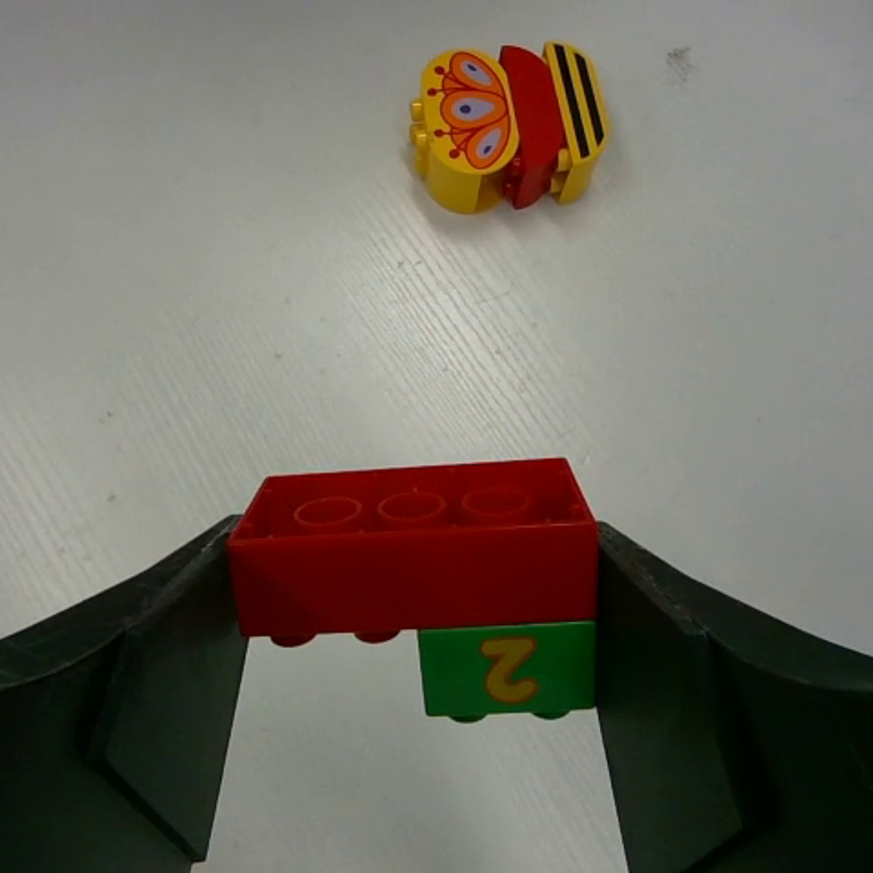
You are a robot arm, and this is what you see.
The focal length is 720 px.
Question: Which object is smaller, the green lego at (519,668) or the red lego at (373,555), in terms of real physical size?
Answer: The green lego.

Question: Does the red lego at (373,555) appear to the left or to the right of the green lego at (519,668) in the frame?
Answer: Left.

